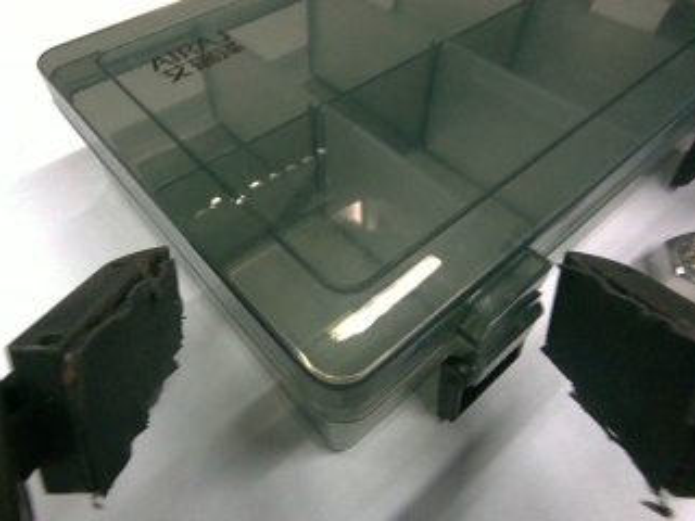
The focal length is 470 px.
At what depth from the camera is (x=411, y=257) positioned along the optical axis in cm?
9.2

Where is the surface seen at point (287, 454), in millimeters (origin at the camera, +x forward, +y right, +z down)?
(110, -14, 46)

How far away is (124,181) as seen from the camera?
0.12 metres

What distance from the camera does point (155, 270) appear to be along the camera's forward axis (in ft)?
0.28

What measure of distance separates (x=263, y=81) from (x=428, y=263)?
7.7 cm

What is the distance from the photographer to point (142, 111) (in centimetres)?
12.1

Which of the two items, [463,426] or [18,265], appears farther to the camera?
[18,265]

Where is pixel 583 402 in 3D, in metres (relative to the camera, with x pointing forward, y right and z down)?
(0.084, 0.041, 0.025)

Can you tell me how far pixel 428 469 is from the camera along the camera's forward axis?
10.9cm

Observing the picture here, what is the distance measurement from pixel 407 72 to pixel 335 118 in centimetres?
3.5

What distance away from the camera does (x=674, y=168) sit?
0.17 m

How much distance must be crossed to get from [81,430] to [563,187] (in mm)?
101

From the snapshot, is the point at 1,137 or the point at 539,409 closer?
the point at 539,409

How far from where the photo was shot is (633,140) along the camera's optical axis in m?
0.12

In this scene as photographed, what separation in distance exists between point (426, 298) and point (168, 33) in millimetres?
120

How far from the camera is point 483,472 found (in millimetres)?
110

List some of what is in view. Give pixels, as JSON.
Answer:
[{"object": "box", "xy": [337, 218]}]

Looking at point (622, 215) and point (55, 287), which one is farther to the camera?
point (622, 215)
